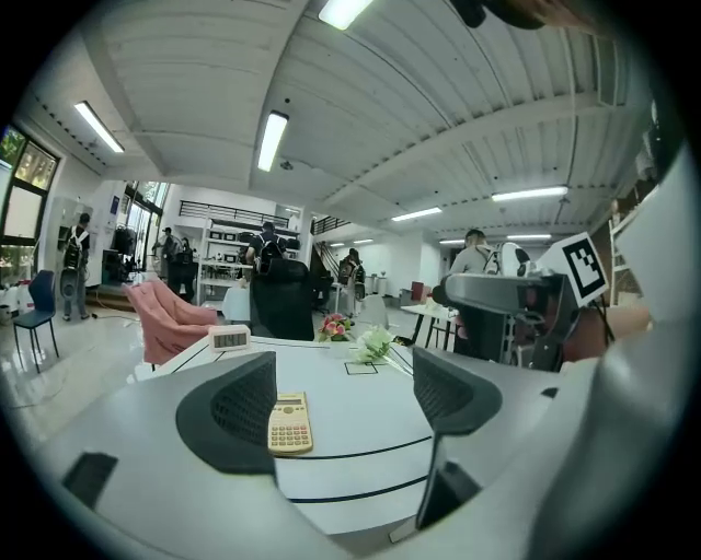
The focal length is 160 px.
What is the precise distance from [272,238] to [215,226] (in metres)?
1.663

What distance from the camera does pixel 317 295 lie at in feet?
11.784

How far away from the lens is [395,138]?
177.8 cm

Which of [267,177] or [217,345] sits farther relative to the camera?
[267,177]

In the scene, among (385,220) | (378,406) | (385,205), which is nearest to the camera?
(378,406)

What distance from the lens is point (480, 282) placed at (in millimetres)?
120

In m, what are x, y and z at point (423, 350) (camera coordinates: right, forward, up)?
(0.040, 0.078, -0.040)

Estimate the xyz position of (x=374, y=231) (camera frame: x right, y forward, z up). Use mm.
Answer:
(849, 5267, 1431)

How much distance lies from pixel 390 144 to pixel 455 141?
33.92 inches

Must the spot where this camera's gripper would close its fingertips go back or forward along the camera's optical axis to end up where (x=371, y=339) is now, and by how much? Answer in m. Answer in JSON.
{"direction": "forward", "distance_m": 0.421}

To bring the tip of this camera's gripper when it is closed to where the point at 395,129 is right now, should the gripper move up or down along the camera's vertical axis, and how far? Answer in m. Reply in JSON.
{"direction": "up", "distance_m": 1.879}

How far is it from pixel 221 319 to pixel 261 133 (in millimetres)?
2856

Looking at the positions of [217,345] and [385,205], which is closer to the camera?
[217,345]

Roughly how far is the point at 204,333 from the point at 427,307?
7.052ft

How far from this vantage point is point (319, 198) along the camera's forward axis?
3836 mm

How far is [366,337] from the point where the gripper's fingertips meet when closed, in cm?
45.9

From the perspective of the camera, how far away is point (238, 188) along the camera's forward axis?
288.0 centimetres

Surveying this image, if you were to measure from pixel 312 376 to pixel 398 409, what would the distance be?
239 mm

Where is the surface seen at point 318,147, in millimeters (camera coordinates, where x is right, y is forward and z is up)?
(-438, 2049, 1882)

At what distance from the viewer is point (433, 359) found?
0.068 m

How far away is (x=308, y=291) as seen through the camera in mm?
1310

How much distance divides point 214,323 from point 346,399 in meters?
1.556

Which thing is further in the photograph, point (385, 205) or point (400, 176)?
point (385, 205)

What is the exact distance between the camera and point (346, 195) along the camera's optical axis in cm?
332.9

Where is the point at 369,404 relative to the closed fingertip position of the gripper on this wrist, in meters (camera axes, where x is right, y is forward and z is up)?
(0.042, 0.215, -0.249)

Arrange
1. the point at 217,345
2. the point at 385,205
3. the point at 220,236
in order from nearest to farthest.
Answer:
the point at 217,345, the point at 220,236, the point at 385,205

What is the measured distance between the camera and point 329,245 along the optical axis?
5616mm
